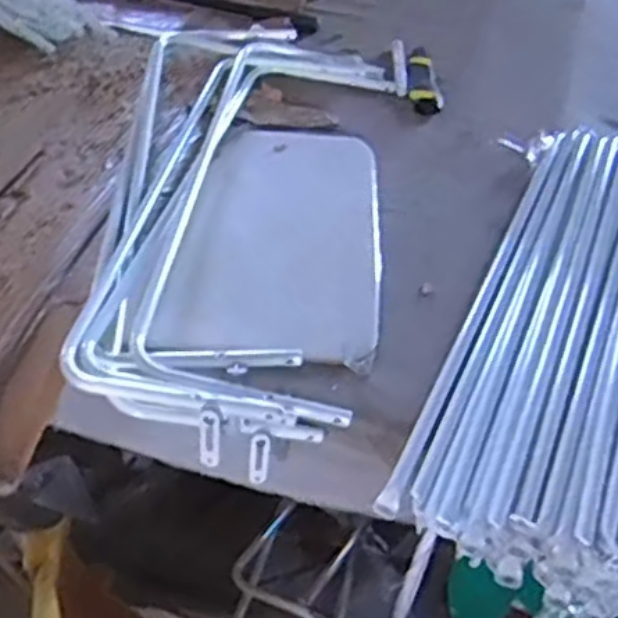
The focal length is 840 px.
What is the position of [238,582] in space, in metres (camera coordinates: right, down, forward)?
(-0.097, 0.368, 1.138)

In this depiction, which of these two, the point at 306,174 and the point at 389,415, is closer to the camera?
the point at 389,415

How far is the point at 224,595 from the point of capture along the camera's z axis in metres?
1.160

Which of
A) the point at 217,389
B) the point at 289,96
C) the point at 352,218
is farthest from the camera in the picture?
the point at 289,96

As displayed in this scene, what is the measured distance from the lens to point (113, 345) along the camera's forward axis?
761 mm

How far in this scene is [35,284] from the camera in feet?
2.667

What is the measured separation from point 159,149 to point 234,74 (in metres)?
0.196

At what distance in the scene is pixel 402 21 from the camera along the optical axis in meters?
1.285

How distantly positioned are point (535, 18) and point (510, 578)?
0.970 meters

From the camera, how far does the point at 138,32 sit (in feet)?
4.078

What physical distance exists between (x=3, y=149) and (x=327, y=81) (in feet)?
1.435

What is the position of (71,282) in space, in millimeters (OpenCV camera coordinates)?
(-237, -26, 822)

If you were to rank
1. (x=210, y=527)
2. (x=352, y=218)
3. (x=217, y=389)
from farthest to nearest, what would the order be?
(x=210, y=527) → (x=352, y=218) → (x=217, y=389)

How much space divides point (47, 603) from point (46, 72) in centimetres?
69.4

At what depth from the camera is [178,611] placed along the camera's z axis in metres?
1.094

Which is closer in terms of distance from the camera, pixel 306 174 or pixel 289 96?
pixel 306 174

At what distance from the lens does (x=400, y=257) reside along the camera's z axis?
0.890 m

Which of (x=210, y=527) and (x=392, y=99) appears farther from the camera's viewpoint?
(x=210, y=527)

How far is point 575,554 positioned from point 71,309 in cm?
49.1

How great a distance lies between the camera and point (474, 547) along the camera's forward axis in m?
0.638

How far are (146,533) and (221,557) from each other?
12.3 centimetres

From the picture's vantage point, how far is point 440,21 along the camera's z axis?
129.7 cm

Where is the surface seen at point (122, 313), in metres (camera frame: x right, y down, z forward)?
(-0.178, 0.004, 0.791)
